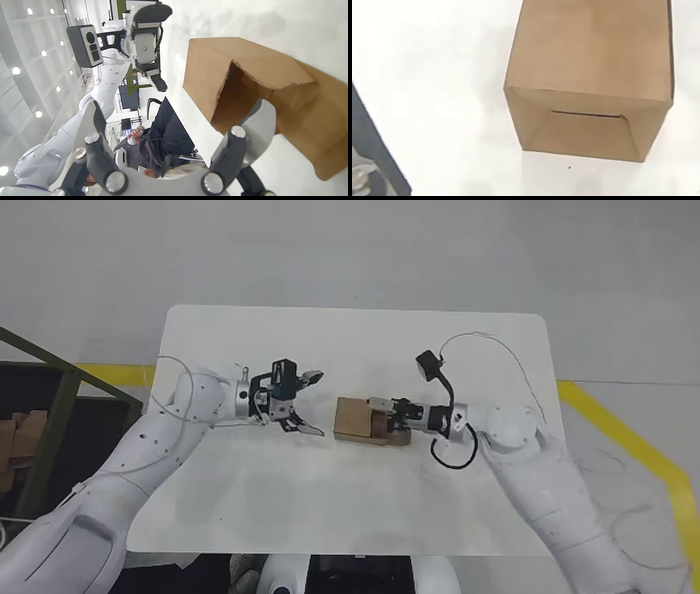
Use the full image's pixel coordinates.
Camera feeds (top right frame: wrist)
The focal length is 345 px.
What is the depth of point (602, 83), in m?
0.163
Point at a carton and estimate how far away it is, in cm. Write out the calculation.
Position in the image: (593, 62)
Opposite edges: (510, 56), (672, 62)
Apparent size = sqrt((672 - 510)^2 + (62 - 56)^2) = 162 px
Actual size ≈ 8.0 cm
Depth = focal length * actual size / apparent size = 345 * 8.0 / 162 = 17.0 cm
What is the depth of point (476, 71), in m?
0.266
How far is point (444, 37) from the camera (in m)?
0.287
